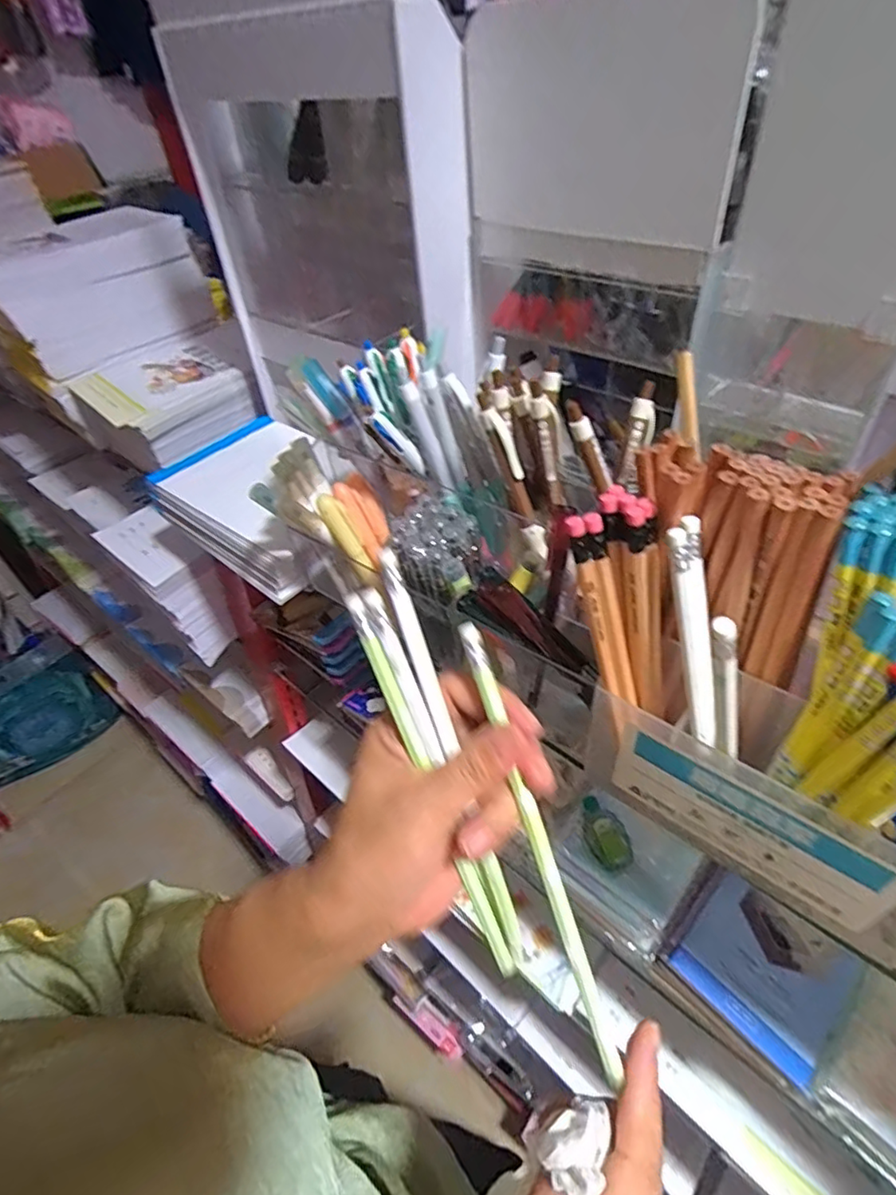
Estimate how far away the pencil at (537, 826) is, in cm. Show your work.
Edges: (464, 624), (619, 1090)
True size across the line of sight ≈ 20.0 cm
Size in the image = √((619 − 464)² + (1090 − 624)²) = 491 px
Focal length ≈ 590 px
Depth = focal length × true size / size in the image = 590 × 20.0 / 491 = 24.0 cm
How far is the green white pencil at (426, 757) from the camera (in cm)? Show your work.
Edges: (359, 592), (517, 971)
True size across the line of sight ≈ 18.1 cm
Size in the image = √((517 − 359)² + (971 − 592)²) = 411 px
Depth = focal length × true size / size in the image = 590 × 18.1 / 411 = 26.0 cm
